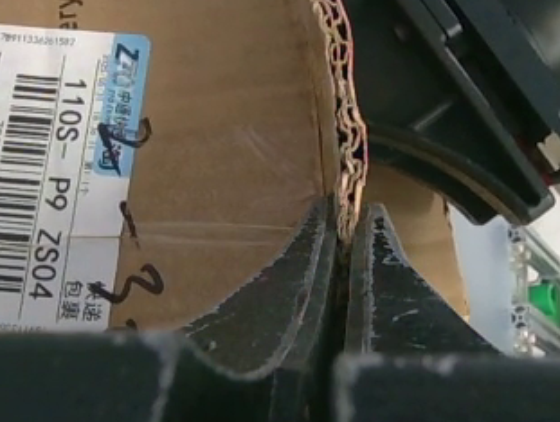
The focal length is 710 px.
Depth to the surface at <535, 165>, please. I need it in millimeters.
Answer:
192
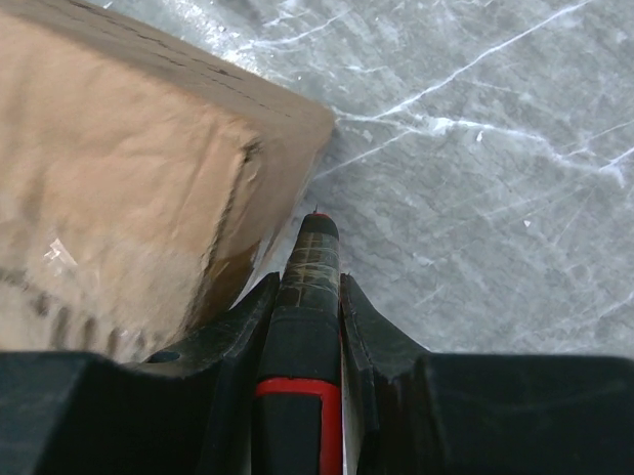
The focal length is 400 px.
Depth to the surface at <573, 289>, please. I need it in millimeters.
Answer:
315
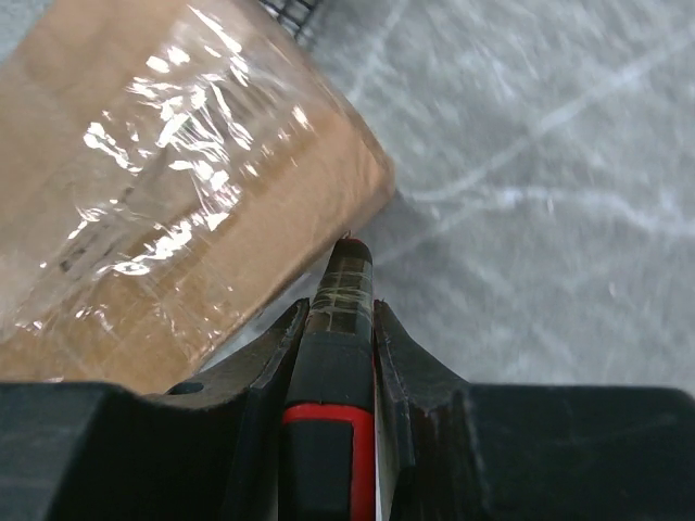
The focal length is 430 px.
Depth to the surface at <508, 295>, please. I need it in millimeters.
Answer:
323
